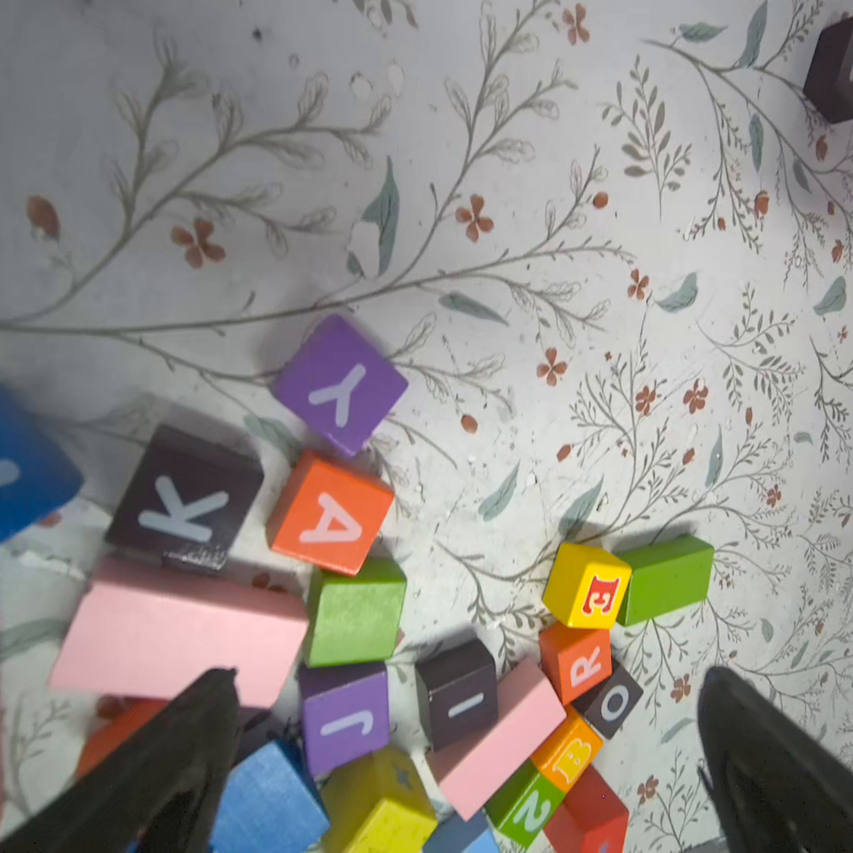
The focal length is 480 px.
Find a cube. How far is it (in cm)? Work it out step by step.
Location: (330, 510)
Opposite edges: (280, 496), (375, 536)
Apparent span = sqrt((375 - 280)**2 + (536 - 496)**2) = 103 px
Actual span ~ 3.2 cm
Distance = focal length * actual span / apparent span = 480 * 3.2 / 103 = 14.9 cm
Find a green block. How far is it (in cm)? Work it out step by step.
Location: (672, 566)
Opposite edges: (654, 544), (672, 610)
Apparent span = sqrt((672 - 654)**2 + (610 - 544)**2) = 68 px
Actual span ~ 3.4 cm
Distance = focal length * actual span / apparent span = 480 * 3.4 / 68 = 24.0 cm
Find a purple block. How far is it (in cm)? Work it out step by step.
Location: (340, 386)
Opposite edges: (309, 427), (372, 345)
Apparent span = sqrt((372 - 309)**2 + (427 - 345)**2) = 103 px
Actual span ~ 2.9 cm
Distance = focal length * actual span / apparent span = 480 * 2.9 / 103 = 13.5 cm
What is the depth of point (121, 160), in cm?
12.1
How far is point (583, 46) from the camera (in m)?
0.174
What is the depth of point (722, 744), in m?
0.083
